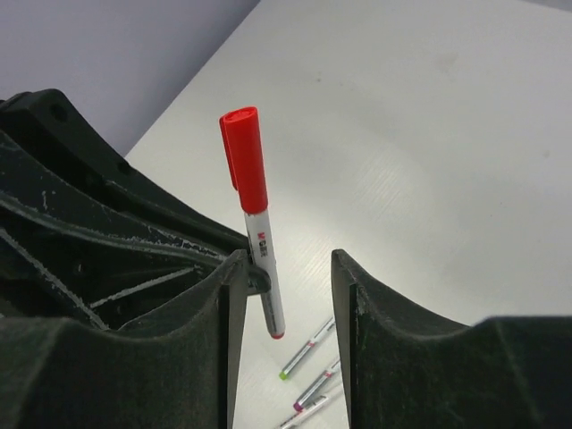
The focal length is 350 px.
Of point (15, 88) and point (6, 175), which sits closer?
point (6, 175)

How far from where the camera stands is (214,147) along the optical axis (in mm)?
553

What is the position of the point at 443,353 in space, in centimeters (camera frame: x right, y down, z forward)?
(2.0, 1.8, 4.6)

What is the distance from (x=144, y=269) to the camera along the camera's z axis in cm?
15.1

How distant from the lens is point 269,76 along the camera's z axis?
1.838 ft

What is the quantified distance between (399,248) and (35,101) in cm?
34.7

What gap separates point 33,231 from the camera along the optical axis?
0.126 meters

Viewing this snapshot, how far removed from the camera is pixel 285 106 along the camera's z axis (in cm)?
52.6

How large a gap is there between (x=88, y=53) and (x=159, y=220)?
0.529 meters

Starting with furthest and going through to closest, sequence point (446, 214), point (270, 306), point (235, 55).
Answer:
point (235, 55) → point (446, 214) → point (270, 306)

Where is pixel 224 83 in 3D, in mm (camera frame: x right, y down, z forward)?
(-114, -231, 595)

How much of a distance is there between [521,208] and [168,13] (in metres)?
0.597

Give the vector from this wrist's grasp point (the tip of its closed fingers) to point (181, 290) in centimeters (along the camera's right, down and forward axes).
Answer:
(-4.9, 1.7, 1.1)

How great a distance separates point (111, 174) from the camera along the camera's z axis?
0.481ft

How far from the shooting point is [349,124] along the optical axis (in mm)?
472

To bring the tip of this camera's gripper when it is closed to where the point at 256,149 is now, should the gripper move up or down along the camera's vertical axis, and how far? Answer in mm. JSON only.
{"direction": "up", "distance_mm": 40}

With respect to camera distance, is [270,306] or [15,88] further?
[15,88]

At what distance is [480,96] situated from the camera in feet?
1.364

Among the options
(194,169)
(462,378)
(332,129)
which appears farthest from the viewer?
(194,169)

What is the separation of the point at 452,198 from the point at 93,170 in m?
0.357

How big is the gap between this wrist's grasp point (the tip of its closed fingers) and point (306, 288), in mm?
275

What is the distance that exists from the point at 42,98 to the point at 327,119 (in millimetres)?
395

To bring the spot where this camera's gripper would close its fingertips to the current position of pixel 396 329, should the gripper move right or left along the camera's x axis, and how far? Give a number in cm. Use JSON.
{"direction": "right", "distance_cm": 2.1}

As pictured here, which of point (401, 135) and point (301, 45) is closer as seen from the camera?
point (401, 135)

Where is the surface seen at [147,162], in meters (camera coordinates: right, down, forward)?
(-0.251, -0.099, 0.605)

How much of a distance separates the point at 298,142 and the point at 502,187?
0.847ft

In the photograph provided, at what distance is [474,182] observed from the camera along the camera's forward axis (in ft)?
1.262
